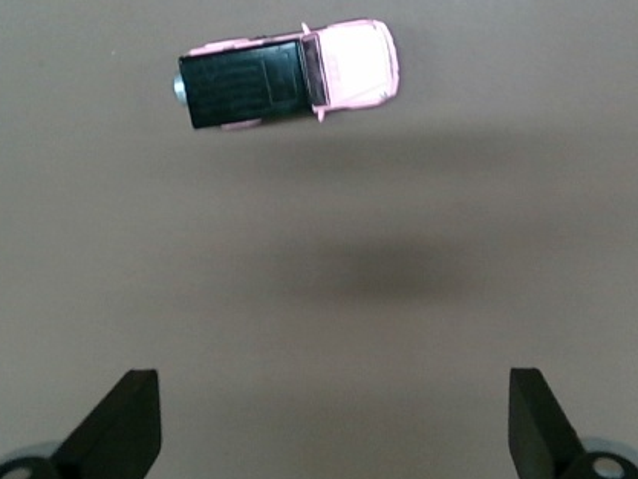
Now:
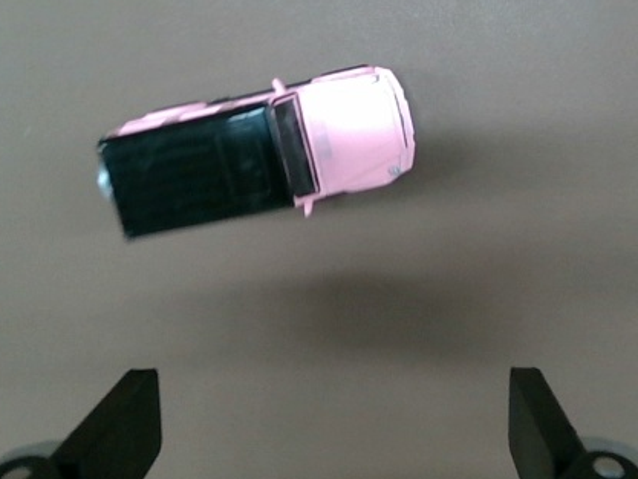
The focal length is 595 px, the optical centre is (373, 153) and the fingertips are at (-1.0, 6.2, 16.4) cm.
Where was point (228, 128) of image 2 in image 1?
[270, 55]
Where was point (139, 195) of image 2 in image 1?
[206, 97]
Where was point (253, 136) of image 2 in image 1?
[287, 62]
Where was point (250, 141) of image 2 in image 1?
[285, 65]
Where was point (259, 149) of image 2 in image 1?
[291, 71]
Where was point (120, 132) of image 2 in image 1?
[191, 54]
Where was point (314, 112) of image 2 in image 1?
[329, 48]
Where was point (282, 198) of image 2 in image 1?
[304, 105]
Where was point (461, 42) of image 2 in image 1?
[436, 6]
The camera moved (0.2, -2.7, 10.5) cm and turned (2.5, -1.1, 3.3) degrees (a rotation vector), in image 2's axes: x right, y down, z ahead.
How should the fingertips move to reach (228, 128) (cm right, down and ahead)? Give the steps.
Same point in image 1: (270, 55)
Lens distortion: small
Corrected for the turn = (270, 55) rotated by (-2.5, 1.1, -3.3) degrees = (278, 87)
Parallax in x = 278 - 228 = 50 px
Pixels from centre = 278 - 373 = -95 px
Depth = (focal length × move right - pixels from centre × move ahead) / parallax = (595 × 0.2 - (-95) × 10.5) / 50 = (119 - (-997.5)) / 50 = 1116.5 / 50 = 22.3 cm
Right of the camera = (x - centre x) × depth / focal length = (228 - 373) × 22.3 / 595 = -5.4 cm
Down from the camera = (y - centre y) × depth / focal length = (128 - 153) × 22.3 / 595 = -0.9 cm
From the fingertips = (right, down, depth) - fingertips = (-5.4, -0.9, 22.3) - (-1.0, 6.2, 16.4) = (-4.4, -7.1, 5.9) cm
Between the fingers? no
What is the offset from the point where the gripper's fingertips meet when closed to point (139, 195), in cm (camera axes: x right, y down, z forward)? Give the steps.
Same point in image 1: (206, 97)
Lens distortion: small
Corrected for the turn = (206, 97) rotated by (-2.5, 1.1, -3.3) degrees = (217, 133)
Parallax in x = 217 - 139 = 78 px
Pixels from centre = 217 - 373 = -156 px
Depth = (focal length × move right - pixels from centre × move ahead) / parallax = (595 × 0.2 - (-156) × 10.5) / 78 = (119 - (-1638)) / 78 = 1757 / 78 = 22.5 cm
Right of the camera = (x - centre x) × depth / focal length = (139 - 373) × 22.5 / 595 = -8.8 cm
Down from the camera = (y - centre y) × depth / focal length = (195 - 153) × 22.5 / 595 = 1.6 cm
From the fingertips = (right, down, depth) - fingertips = (-8.8, 1.6, 22.5) - (-1.0, 6.2, 16.4) = (-7.8, -4.6, 6.1) cm
Between the fingers? no
